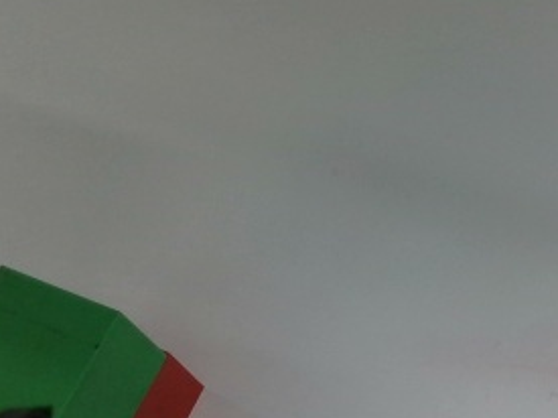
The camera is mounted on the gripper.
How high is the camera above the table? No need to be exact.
Around 39 cm.
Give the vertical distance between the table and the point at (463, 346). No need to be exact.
Around 0 cm.
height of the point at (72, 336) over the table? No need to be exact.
Around 11 cm.
